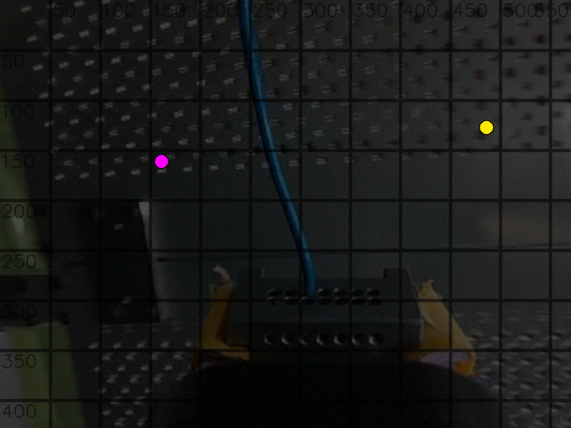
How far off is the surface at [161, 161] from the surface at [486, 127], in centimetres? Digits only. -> 23.4
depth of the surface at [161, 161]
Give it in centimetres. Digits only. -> 40.5
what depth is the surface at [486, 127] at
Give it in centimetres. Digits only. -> 36.6
